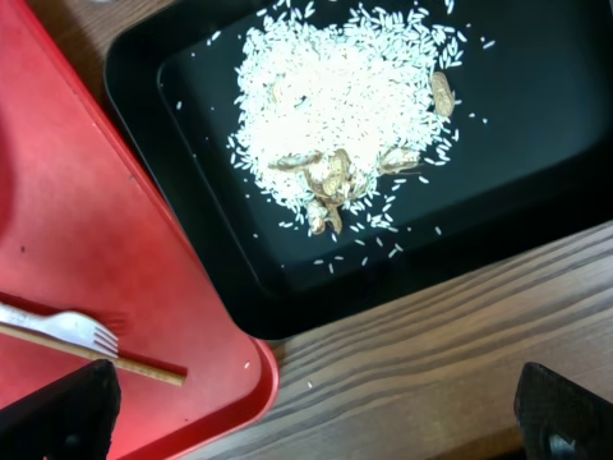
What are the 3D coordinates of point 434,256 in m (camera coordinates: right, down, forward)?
(0.080, 0.016, 0.255)

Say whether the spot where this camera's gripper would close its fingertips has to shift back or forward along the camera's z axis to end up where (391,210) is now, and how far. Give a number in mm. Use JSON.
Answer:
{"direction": "forward", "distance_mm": 162}

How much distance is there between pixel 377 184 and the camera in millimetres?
252

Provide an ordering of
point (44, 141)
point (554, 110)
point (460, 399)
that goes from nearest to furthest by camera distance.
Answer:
point (554, 110)
point (44, 141)
point (460, 399)

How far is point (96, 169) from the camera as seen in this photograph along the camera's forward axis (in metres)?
0.269

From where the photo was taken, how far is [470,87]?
231mm

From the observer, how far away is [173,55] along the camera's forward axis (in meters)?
0.241

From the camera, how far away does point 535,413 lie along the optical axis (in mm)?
85

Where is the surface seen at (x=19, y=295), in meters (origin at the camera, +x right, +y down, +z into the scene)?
(-0.208, 0.048, 0.303)

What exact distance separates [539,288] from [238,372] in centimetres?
21.6

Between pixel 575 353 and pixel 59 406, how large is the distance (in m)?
0.308

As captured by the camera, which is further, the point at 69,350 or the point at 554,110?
the point at 69,350

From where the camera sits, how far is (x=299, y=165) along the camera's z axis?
0.245m

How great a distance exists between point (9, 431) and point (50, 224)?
0.257m

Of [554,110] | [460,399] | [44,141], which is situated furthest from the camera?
[460,399]

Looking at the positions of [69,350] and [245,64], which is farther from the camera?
[69,350]

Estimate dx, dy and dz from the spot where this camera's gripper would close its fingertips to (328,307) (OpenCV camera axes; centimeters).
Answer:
(1.2, 1.4, 16.4)

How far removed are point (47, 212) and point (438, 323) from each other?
0.274 meters

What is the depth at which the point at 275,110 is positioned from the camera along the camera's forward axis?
9.52 inches

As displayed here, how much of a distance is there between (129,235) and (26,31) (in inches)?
5.32

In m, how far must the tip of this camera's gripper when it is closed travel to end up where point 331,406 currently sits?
0.235

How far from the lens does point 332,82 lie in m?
0.235

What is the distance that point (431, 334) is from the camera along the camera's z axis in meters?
0.282

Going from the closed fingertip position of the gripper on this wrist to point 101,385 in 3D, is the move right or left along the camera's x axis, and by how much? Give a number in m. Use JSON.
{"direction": "left", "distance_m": 0.046}

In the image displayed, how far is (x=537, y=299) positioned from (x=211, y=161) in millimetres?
228

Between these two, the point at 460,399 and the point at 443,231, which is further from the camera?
the point at 460,399

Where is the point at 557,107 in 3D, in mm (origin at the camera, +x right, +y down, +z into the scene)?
(143, -69, 229)
